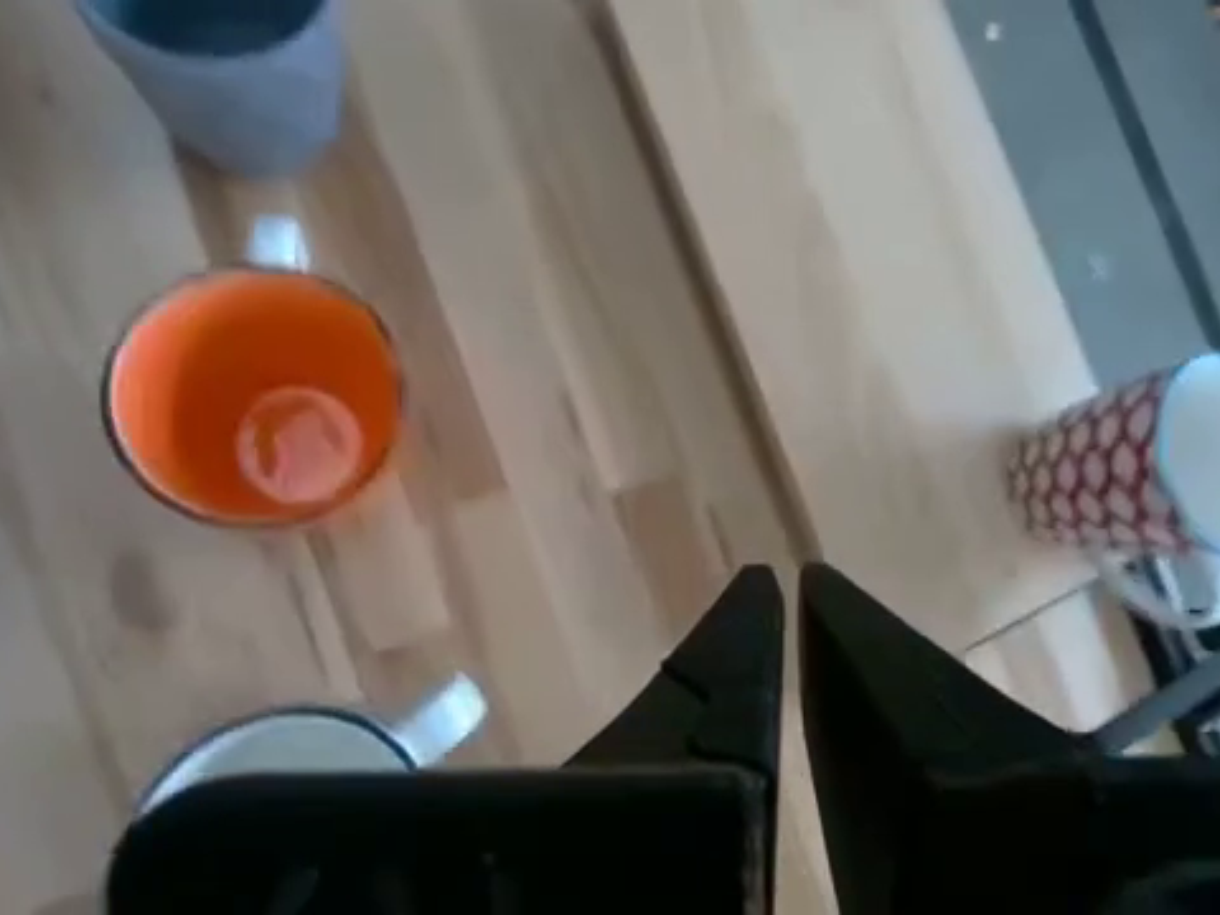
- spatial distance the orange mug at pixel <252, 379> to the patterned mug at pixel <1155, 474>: 35 cm
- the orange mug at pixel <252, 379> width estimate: 9 cm
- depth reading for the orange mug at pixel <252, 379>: 31 cm
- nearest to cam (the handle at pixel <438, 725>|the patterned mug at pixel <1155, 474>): the handle
